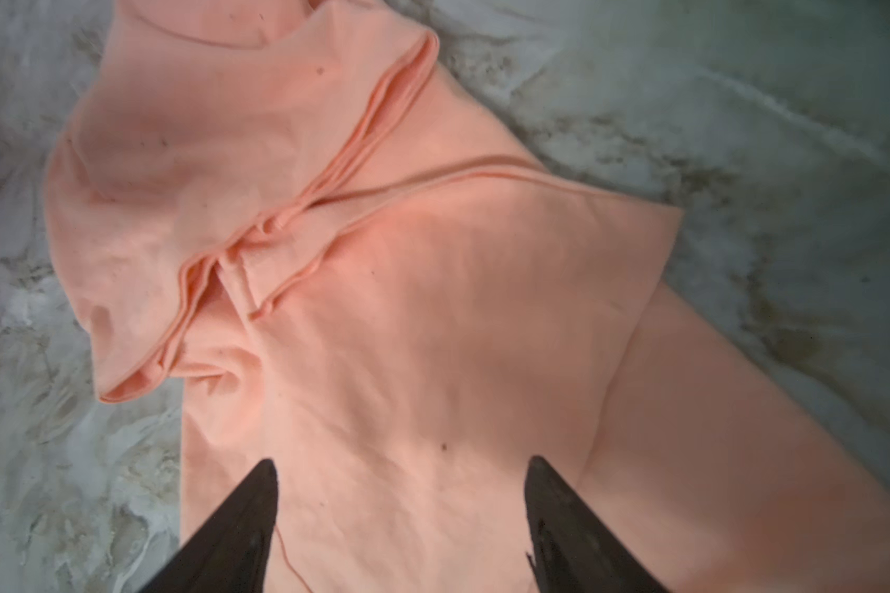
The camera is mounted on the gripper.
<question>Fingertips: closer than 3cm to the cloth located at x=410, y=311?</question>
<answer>No</answer>
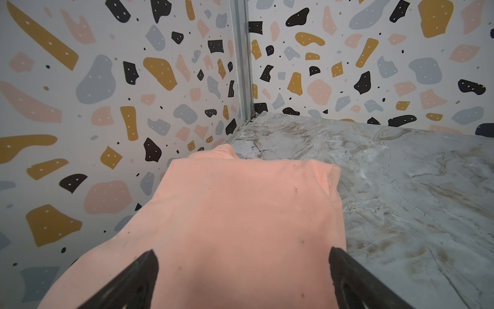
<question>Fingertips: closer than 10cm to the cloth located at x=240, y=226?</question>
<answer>Yes</answer>
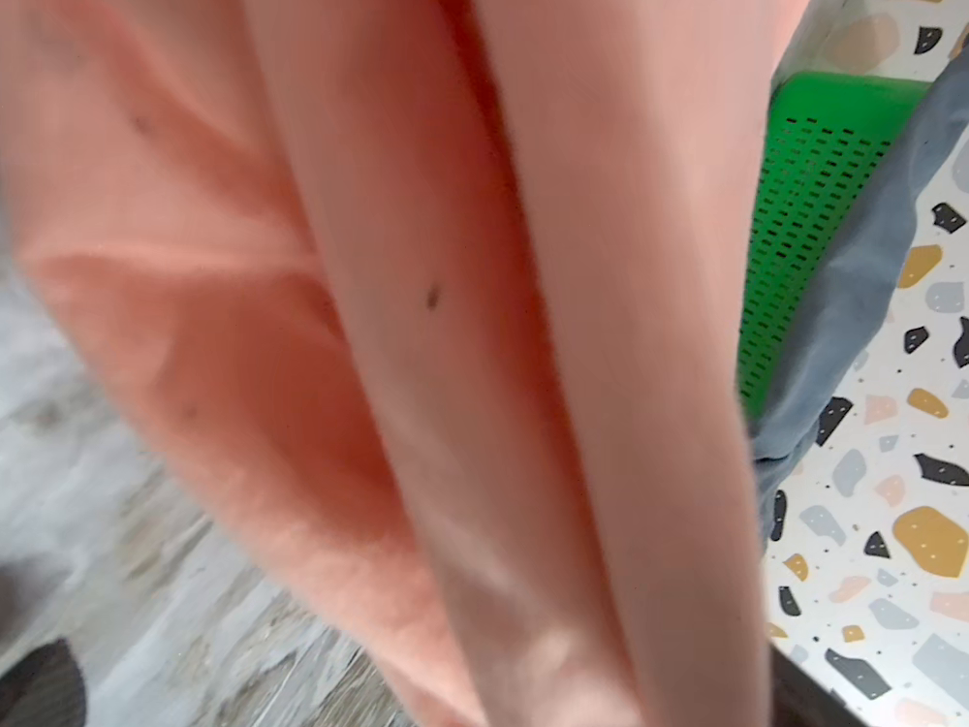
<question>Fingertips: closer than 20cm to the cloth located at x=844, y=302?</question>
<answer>No</answer>
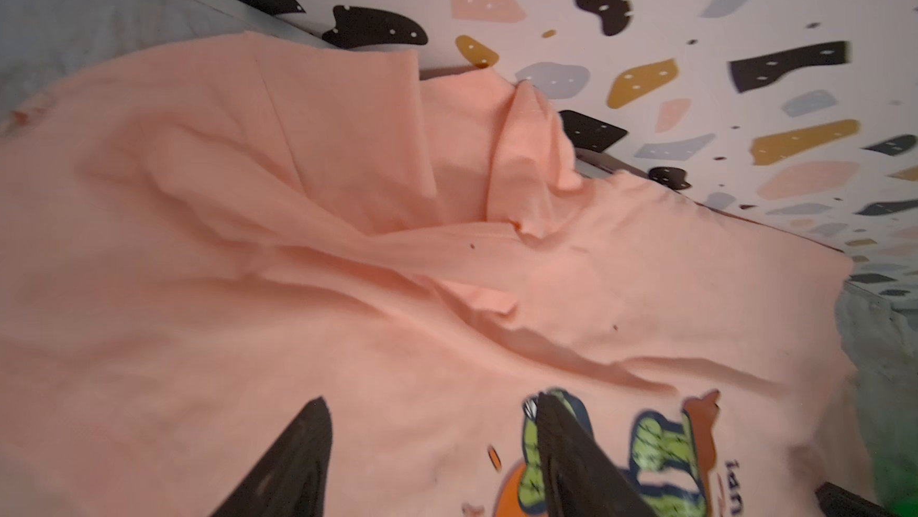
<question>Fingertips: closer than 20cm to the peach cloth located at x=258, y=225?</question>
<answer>Yes</answer>
